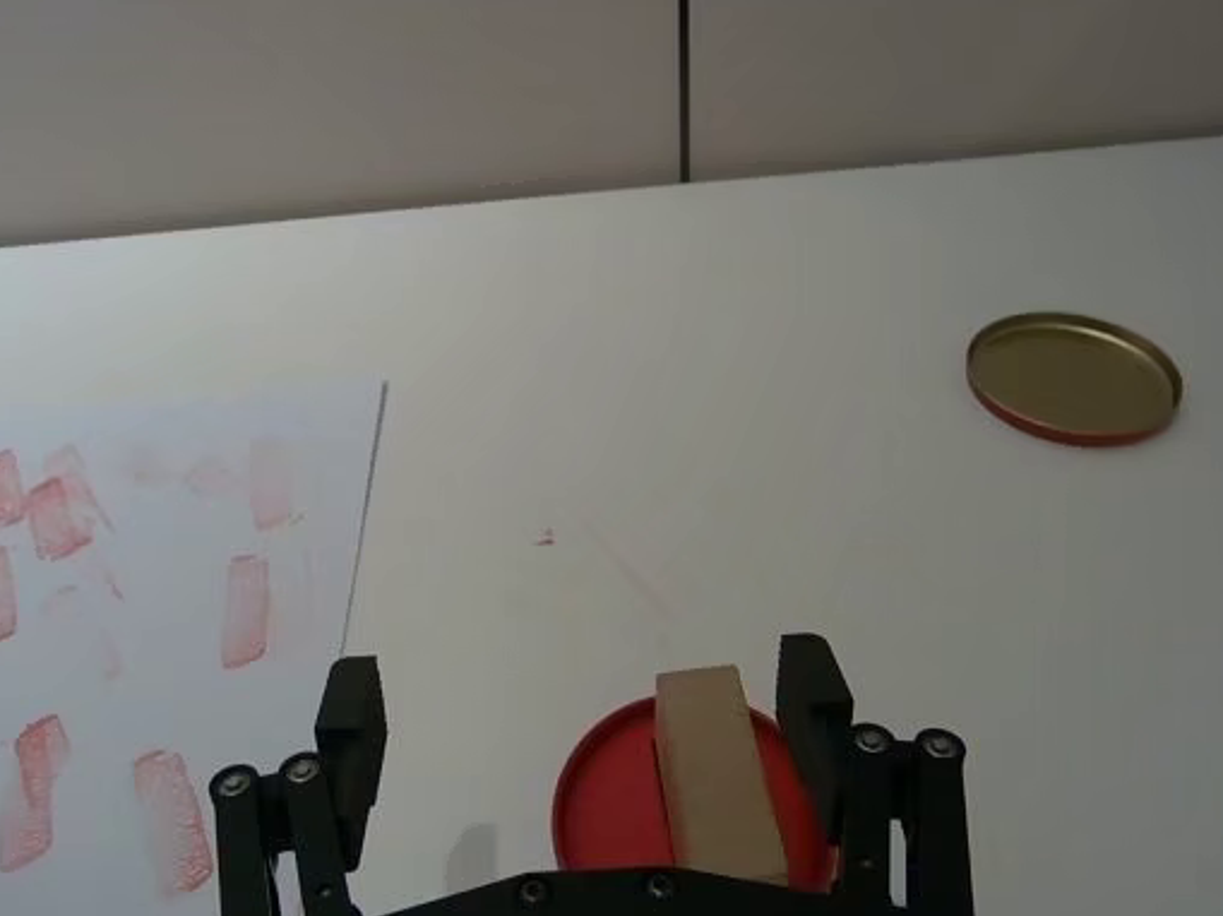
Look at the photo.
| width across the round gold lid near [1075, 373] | 7.0 cm |
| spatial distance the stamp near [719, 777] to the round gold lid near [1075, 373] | 21.9 cm |
